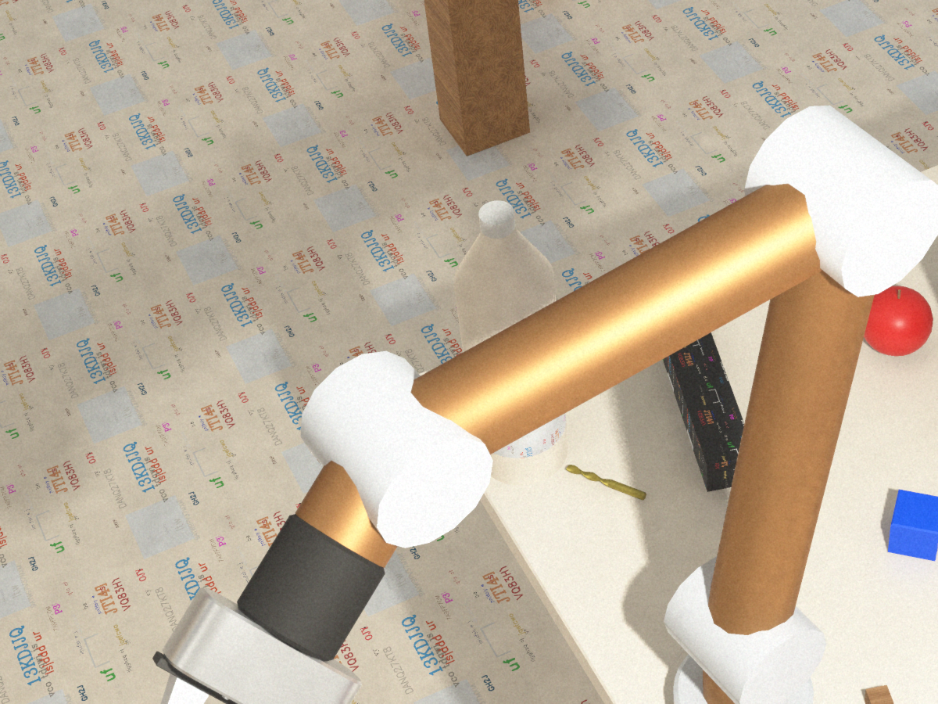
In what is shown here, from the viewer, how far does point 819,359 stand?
4.299ft

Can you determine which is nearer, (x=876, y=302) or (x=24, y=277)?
(x=876, y=302)

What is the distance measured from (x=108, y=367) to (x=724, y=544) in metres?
1.699

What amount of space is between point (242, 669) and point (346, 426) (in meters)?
0.167

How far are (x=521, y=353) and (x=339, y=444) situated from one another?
13.0cm

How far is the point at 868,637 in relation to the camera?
167.2 cm

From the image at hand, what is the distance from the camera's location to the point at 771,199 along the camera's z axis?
4.065ft

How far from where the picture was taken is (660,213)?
3.108 m

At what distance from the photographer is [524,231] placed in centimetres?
310.8

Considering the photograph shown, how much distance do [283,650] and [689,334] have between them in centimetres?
32.9

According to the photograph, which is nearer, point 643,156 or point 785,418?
point 785,418

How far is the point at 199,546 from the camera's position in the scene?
273.1 centimetres

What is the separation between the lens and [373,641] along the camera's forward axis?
2.593 meters

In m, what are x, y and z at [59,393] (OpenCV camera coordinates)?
(-0.629, 0.063, 2.960)

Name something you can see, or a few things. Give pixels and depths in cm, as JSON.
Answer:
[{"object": "box", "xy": [707, 410], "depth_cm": 181.3}]

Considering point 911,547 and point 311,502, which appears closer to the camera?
point 311,502

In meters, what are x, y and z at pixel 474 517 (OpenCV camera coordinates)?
(0.008, 0.233, 2.720)

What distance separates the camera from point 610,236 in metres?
3.082
